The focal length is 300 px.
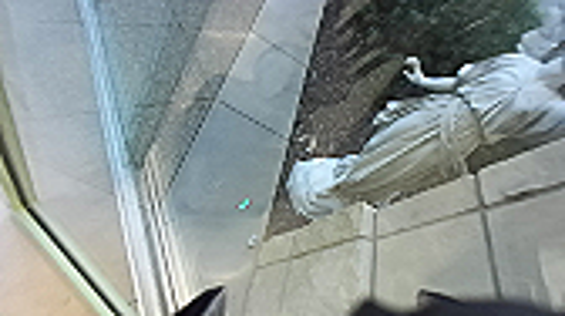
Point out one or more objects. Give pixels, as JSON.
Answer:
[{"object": "white draped statue", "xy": [422, 136]}]

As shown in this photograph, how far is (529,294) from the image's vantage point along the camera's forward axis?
0.260 meters

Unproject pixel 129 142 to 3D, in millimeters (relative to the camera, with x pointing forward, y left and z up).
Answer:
(1302, 651, 65)

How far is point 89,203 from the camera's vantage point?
1138 mm

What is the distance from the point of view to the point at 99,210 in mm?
1144

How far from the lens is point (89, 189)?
45.46 inches

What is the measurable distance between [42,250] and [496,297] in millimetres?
1405

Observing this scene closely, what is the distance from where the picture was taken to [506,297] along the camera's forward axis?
0.277 m

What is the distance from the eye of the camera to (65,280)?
3.538ft

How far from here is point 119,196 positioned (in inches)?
47.57

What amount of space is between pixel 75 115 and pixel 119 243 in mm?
530

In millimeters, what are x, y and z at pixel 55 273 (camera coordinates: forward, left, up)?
(1093, 813, -418)

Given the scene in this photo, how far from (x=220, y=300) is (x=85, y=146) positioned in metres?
1.324

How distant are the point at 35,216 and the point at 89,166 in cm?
31.4

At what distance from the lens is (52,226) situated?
3.904 ft
